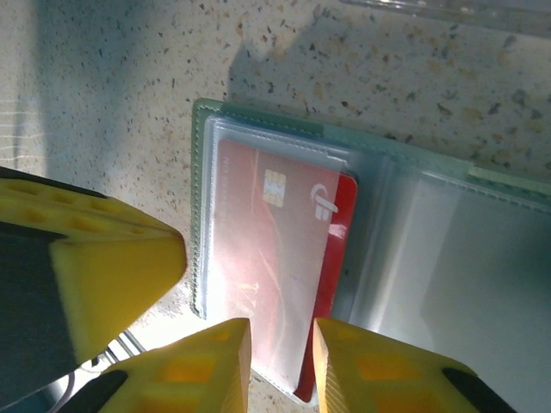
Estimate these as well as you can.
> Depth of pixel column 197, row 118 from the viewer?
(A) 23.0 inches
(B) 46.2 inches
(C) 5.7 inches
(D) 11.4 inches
C
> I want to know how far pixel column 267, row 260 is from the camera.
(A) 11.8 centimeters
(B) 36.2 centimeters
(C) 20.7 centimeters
A
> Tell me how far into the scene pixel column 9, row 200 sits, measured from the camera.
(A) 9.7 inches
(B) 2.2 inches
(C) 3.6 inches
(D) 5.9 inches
C
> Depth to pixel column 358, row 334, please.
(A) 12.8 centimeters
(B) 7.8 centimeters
B
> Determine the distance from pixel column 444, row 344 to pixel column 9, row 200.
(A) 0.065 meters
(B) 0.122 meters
B
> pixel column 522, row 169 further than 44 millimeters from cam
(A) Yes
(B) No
A
